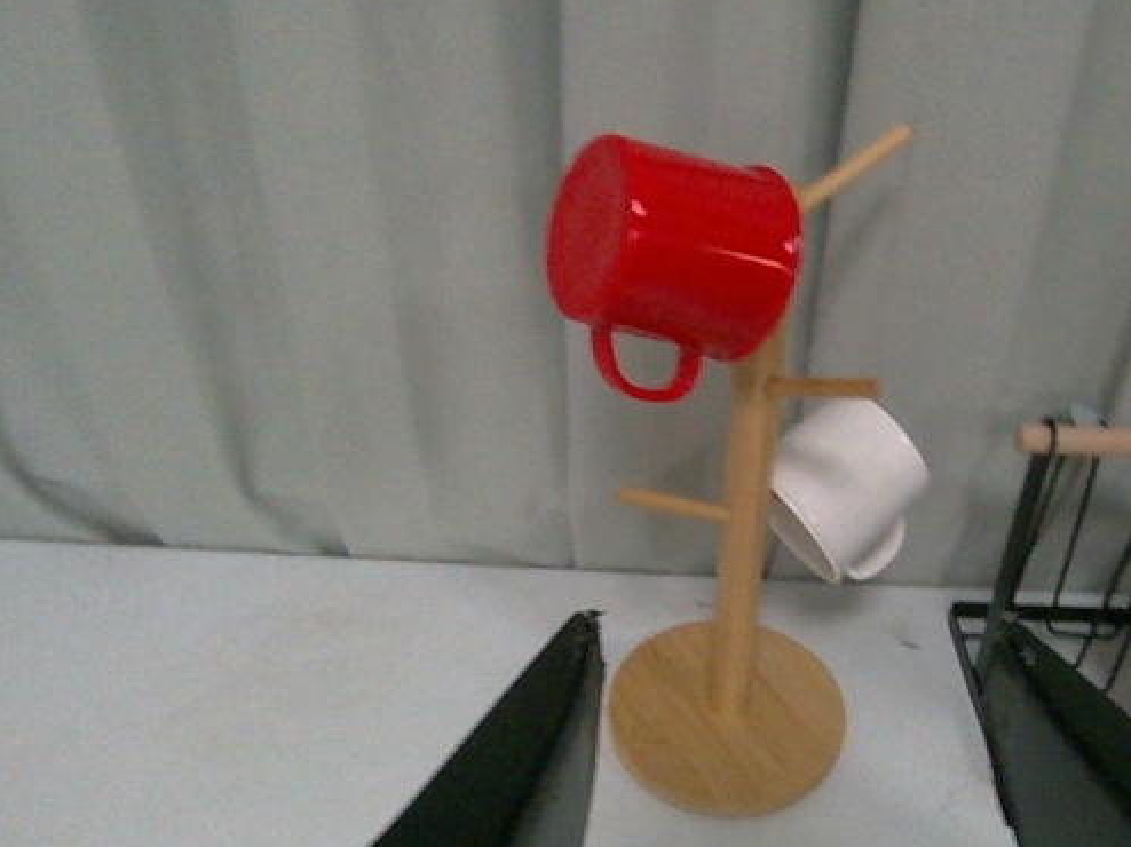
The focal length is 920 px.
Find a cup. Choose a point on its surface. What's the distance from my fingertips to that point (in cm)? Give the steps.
Where the fingertips would meet: at (773, 620), depth ≈ 10.2 cm
Cup: at (848, 470), depth ≈ 42.7 cm
Forward = object depth − fingertip depth = 42.7 − 10.2 = 32.5 cm
Right of the fingertips ≈ 6.3 cm
Down from the fingertips ≈ -0.2 cm
Total distance = √(forward² + right² + down²) = √(32.5² + 6.3² + (-0.2)²) = 33.1 cm
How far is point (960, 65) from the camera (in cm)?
38.0
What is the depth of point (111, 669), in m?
0.510
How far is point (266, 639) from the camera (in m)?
0.534
